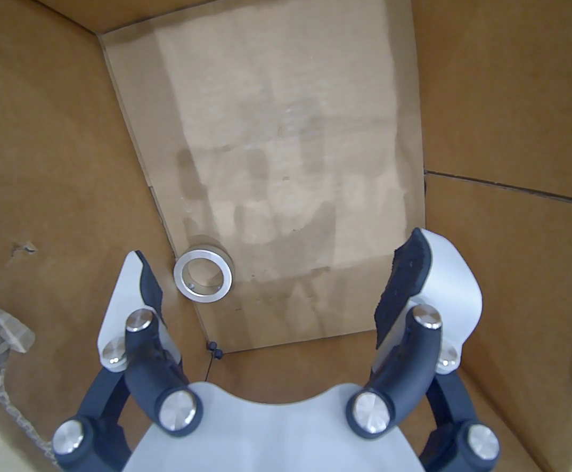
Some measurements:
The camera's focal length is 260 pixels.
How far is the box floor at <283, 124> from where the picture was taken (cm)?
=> It's roughly 18.9 centimeters from the lens.
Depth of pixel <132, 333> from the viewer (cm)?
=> That's 7.8 centimeters.
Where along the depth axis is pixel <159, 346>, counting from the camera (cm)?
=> Maybe 7.7 centimeters.
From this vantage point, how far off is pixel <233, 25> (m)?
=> Close to 0.166 meters.
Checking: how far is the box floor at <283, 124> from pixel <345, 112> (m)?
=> The distance is about 0.047 meters.
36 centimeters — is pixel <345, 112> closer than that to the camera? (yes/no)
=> Yes.
